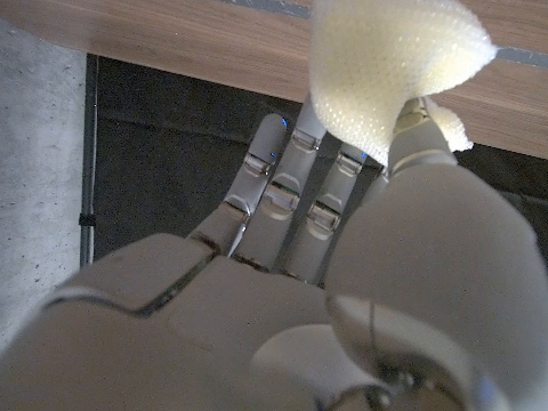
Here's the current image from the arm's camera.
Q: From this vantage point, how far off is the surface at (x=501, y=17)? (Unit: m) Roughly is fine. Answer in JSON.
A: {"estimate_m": 0.18}
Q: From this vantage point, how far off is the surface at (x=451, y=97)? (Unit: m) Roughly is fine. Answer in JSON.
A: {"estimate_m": 0.31}
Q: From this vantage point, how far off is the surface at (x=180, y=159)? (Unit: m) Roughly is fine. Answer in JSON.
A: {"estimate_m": 0.58}
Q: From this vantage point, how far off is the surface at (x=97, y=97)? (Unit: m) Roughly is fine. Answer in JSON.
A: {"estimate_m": 0.63}
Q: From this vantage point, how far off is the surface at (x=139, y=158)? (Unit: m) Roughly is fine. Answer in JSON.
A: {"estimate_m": 0.60}
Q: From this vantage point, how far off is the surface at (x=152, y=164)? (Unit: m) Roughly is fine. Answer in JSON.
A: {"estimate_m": 0.60}
